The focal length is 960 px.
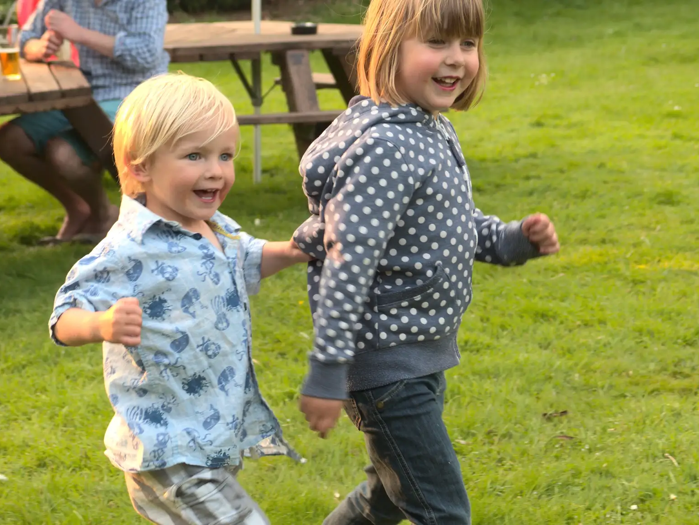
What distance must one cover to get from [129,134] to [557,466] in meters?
1.83

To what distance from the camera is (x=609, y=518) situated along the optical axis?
2878 mm

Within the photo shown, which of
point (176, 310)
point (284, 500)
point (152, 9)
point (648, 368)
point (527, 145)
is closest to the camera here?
point (176, 310)

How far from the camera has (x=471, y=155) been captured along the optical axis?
782 centimetres

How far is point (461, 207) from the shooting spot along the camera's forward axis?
7.07 feet

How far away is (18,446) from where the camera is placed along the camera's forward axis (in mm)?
3362

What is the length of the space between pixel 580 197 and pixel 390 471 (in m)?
4.50

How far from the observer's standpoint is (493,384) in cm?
372

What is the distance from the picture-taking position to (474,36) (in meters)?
2.16

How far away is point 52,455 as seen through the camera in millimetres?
3282

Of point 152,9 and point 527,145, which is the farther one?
point 527,145

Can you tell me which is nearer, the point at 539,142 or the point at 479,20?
the point at 479,20

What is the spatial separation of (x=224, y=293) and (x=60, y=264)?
3.42 meters

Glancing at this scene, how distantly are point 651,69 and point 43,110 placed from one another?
27.2 feet

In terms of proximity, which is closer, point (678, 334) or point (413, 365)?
point (413, 365)

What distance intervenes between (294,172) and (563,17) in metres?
10.3

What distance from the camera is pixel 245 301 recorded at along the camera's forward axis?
220cm

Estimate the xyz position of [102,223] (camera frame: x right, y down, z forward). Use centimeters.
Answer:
(-150, -23, 581)

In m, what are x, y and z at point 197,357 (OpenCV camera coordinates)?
(-0.33, 0.20, 2.05)

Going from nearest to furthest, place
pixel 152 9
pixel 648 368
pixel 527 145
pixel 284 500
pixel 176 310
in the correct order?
pixel 176 310 < pixel 284 500 < pixel 648 368 < pixel 152 9 < pixel 527 145

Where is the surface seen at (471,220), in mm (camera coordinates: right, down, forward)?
(280, -97, 2199)

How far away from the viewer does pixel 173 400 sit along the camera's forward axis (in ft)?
6.70

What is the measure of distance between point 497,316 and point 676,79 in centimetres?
718
